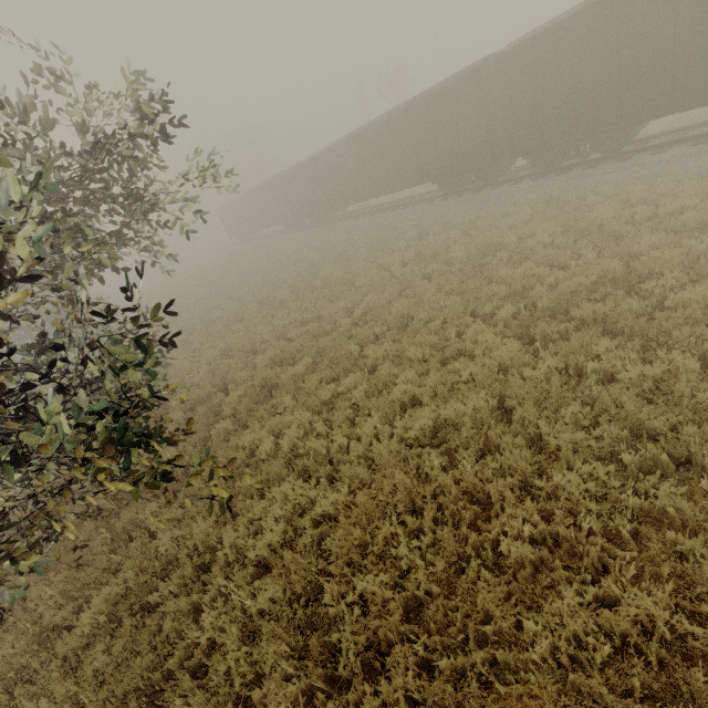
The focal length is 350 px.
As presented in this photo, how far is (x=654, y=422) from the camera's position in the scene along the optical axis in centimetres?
452

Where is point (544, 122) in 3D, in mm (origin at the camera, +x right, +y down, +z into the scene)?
(7202, -8746, 13359)

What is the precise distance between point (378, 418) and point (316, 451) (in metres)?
1.32

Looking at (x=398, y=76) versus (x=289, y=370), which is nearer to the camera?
(x=289, y=370)

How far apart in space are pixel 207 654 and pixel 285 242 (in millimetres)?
29964

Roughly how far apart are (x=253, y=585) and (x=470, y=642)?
9.87ft

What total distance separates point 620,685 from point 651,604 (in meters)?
0.72

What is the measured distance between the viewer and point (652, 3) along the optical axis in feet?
32.4

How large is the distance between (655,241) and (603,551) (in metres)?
6.85

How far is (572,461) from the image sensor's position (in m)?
4.46

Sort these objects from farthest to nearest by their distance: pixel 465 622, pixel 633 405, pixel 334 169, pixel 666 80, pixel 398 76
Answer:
pixel 398 76, pixel 334 169, pixel 666 80, pixel 633 405, pixel 465 622

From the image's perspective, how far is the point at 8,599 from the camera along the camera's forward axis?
13.3 ft

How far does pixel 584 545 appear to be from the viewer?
3887 mm

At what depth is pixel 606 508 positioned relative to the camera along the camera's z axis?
3.94m

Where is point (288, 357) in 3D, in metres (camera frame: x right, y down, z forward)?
(-2.01, 0.12, 10.79)

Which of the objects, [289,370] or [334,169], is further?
[334,169]

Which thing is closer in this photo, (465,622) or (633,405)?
(465,622)

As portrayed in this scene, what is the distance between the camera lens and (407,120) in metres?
17.4

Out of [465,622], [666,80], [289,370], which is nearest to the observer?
[465,622]

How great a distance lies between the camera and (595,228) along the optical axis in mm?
9531

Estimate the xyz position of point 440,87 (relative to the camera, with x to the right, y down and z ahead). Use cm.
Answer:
(377, -1156, 1538)

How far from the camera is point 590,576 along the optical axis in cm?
355
